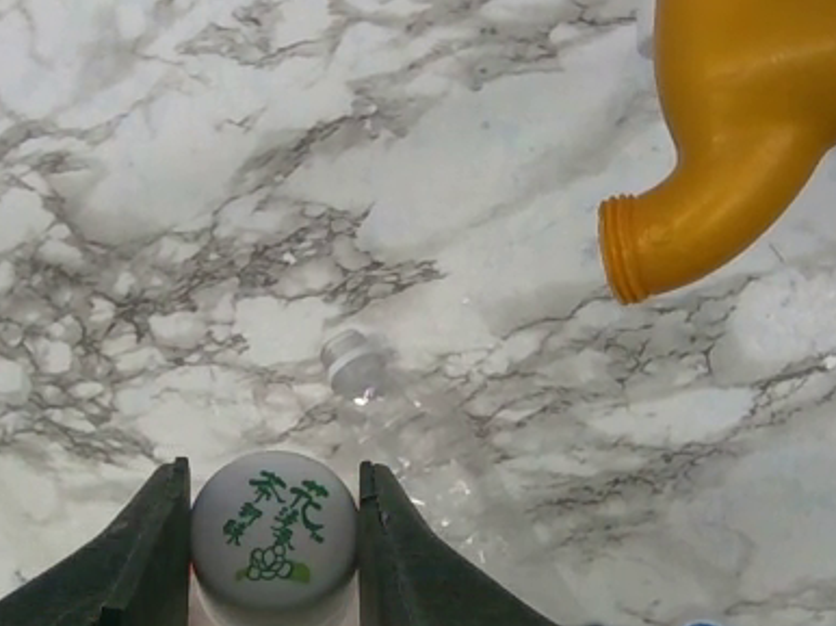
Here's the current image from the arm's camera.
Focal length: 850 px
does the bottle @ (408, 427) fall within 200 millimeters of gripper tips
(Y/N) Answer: N
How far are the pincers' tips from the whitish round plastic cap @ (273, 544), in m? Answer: 0.014
